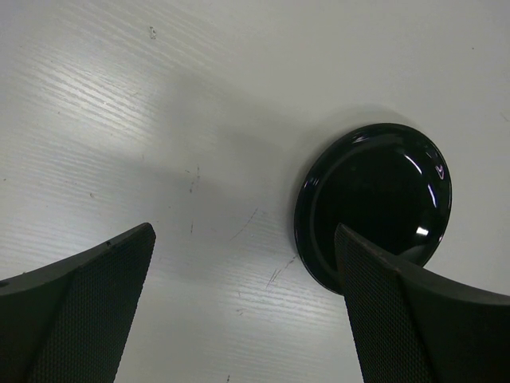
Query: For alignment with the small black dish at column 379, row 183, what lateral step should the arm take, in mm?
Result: right by 109 mm
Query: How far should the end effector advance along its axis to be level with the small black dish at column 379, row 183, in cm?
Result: ~9.0 cm
